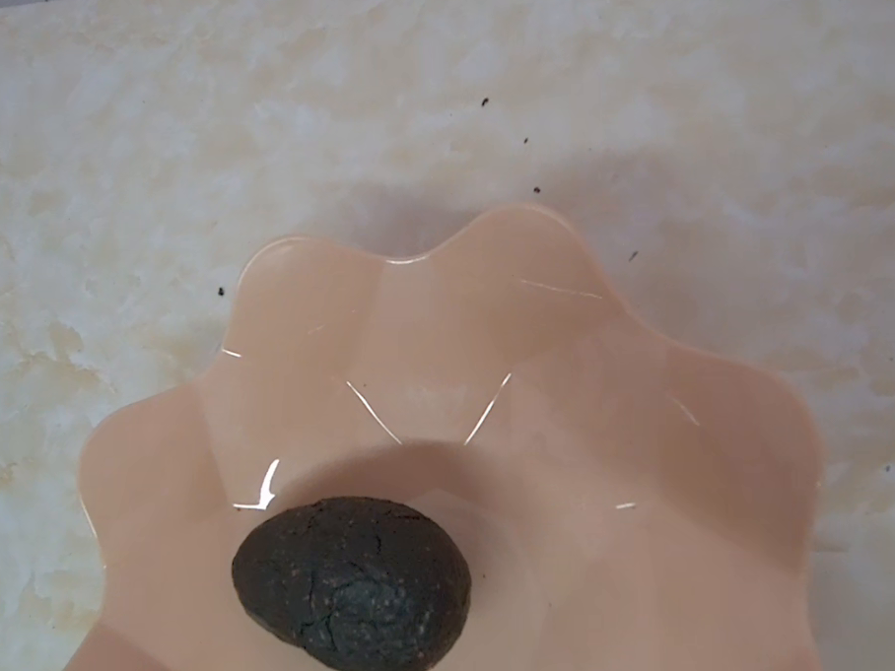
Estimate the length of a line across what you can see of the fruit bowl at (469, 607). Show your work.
True span ≈ 23.8 cm
Endpoints: (69, 663), (805, 561)
Span in pixels = √((805 - 69)² + (663 - 561)²) = 743 px
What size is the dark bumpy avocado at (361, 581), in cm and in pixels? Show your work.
True span ≈ 7.9 cm
Endpoints: (261, 525), (457, 636)
Span in pixels = √((457 - 261)² + (636 - 525)²) = 225 px
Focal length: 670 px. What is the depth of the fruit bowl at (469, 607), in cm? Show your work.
Distance from the camera = focal length · true span / span in pixels = 670 · 23.8 / 743 = 21.5 cm
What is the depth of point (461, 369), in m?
0.25
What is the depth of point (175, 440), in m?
0.26
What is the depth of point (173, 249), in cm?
35.3
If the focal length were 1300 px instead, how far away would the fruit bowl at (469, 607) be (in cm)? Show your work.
Distance from the camera = focal length · true span / span in pixels = 1300 · 23.8 / 743 = 41.6 cm
